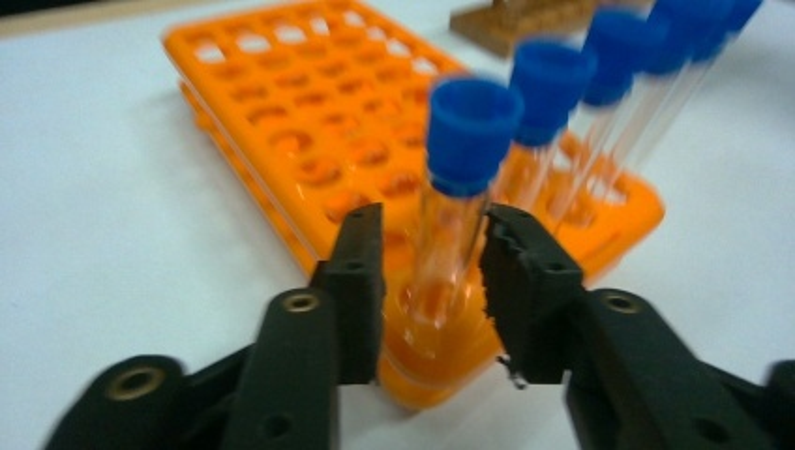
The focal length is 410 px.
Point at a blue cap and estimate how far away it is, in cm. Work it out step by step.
Position in the image: (475, 107)
Endpoints: (468, 195), (478, 79)
Span in pixels = √((478 - 468)² + (195 - 79)²) = 116 px
Real span ≈ 1.8 cm
Depth = focal length · real span / span in pixels = 410 · 1.8 / 116 = 6.4 cm
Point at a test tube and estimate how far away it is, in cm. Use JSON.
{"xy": [554, 68], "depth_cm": 8.1}
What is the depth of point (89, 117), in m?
0.25
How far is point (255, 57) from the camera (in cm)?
21.4
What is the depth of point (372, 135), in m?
0.17
